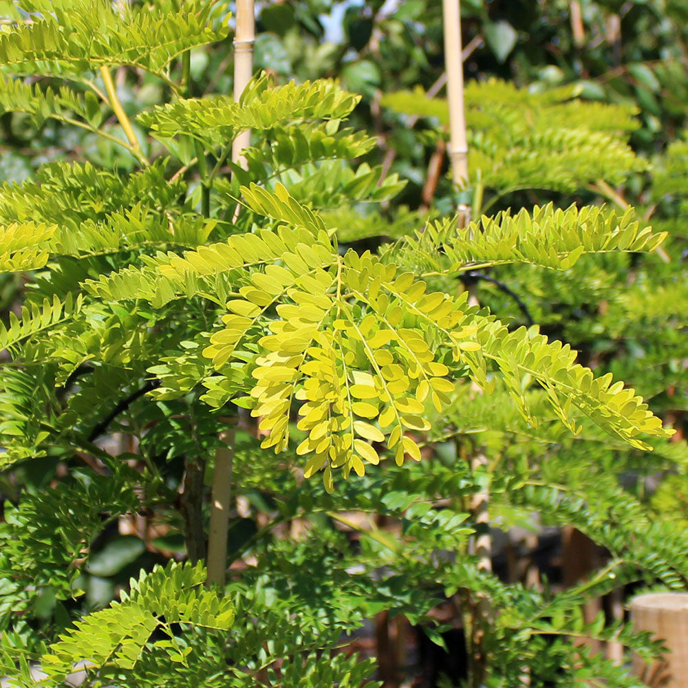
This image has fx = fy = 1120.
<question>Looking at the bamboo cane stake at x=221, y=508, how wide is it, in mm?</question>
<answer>roughly 10mm</answer>
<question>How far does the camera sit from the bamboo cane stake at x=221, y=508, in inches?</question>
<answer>The bamboo cane stake at x=221, y=508 sits about 27.4in away.</answer>
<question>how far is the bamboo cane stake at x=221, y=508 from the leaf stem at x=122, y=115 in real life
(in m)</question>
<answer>I'd say 0.256m.</answer>
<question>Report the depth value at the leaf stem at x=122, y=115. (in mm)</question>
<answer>Close to 708mm.</answer>
